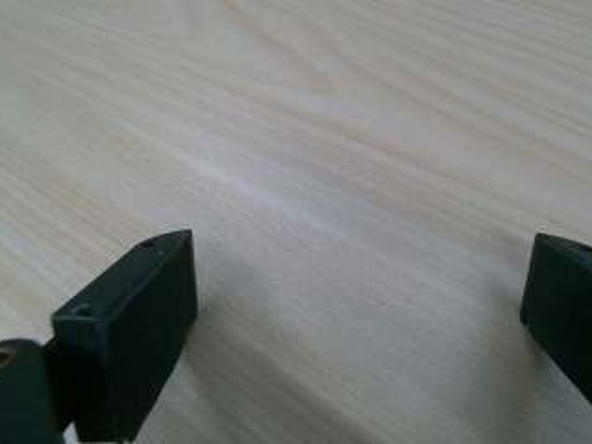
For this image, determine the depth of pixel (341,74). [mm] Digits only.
143
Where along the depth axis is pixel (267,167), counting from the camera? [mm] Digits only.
125
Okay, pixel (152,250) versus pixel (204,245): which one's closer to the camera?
pixel (152,250)
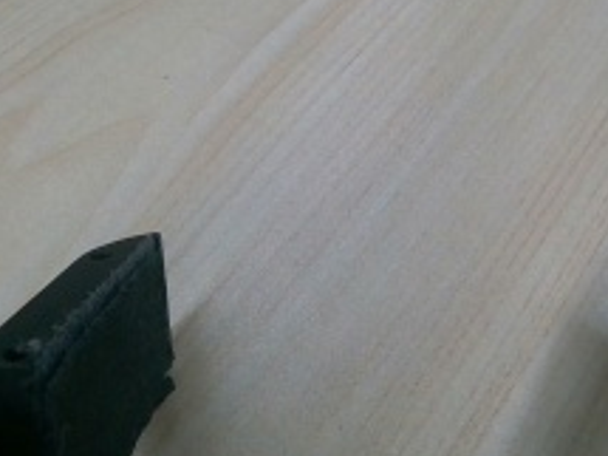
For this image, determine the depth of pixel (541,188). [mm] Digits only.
116
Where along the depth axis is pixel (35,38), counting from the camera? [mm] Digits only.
143
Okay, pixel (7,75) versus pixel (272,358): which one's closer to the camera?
pixel (272,358)
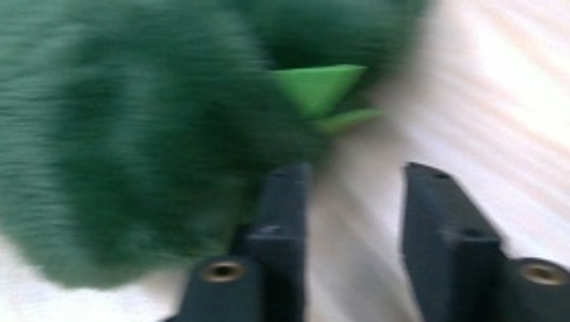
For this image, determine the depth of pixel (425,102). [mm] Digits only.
153
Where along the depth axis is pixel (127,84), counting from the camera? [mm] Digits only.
86
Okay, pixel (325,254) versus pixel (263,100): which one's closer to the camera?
pixel (263,100)
